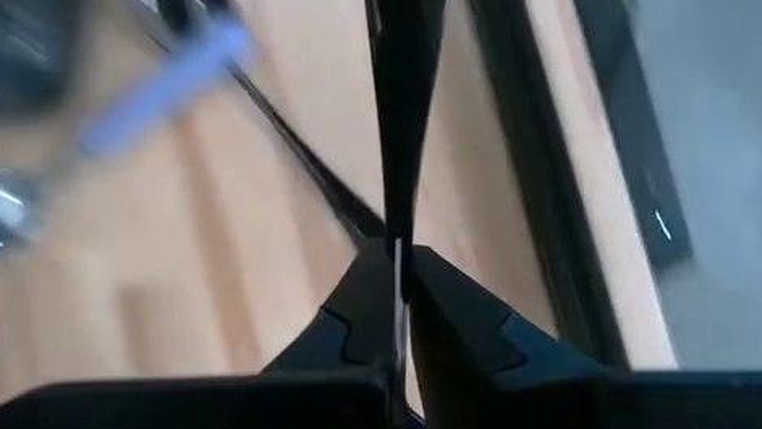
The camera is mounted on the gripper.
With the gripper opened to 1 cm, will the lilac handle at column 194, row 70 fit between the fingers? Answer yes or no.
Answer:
No.
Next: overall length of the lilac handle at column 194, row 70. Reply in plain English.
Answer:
Tip to tip, the lilac handle at column 194, row 70 measures about 9.1 cm.
